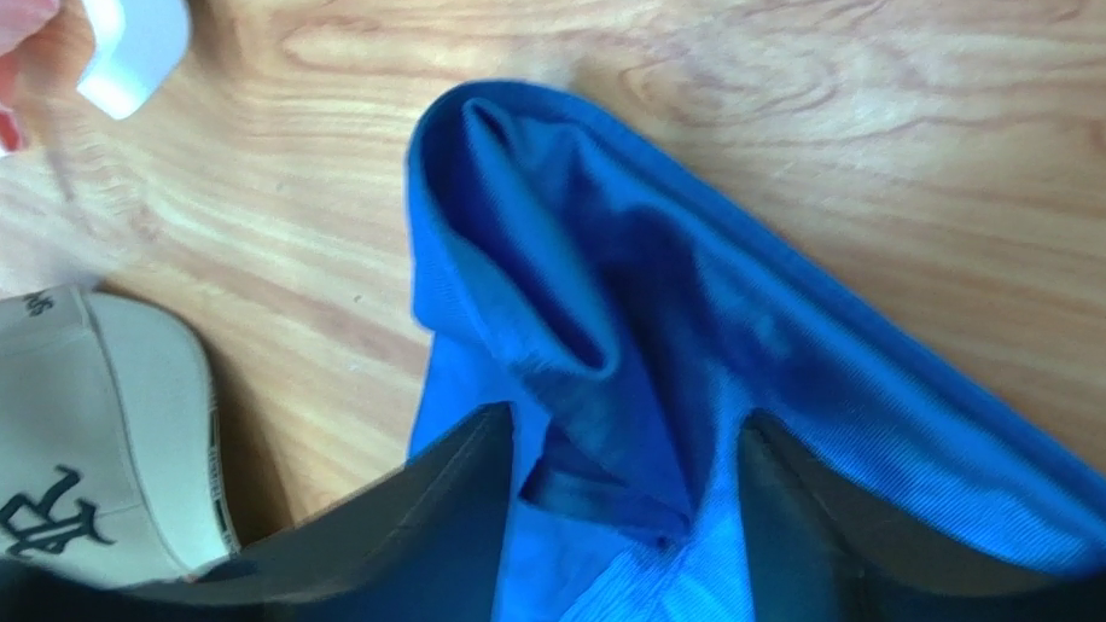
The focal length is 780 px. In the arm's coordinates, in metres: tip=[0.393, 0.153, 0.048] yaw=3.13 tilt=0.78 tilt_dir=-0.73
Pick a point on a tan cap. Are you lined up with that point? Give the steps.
Tan cap: at (42, 436)
Where the gripper would land if it went straight down: (655, 400)
Gap right in the image ≈ -0.332 m
Gap up in the image ≈ -0.110 m
Image right, in the arm's axes = (cos(yaw), sin(yaw)) = (cos(3.13), sin(3.13)) = (-1.000, 0.012)
Image up, in the arm's axes = (-sin(yaw), cos(yaw)) = (-0.012, -1.000)
Move = gap right · image right + gap up · image up = -0.332 · (-1.000, 0.012) + (-0.110) · (-0.012, -1.000) = (0.333, 0.106) m
Goal = tip + move = (0.393, 0.153) + (0.333, 0.106) = (0.726, 0.259) m
Length of the move = √(0.333² + 0.106²) = 0.349 m
Lined up (within 0.02 m)? 0.349 ≥ 0.02, so no
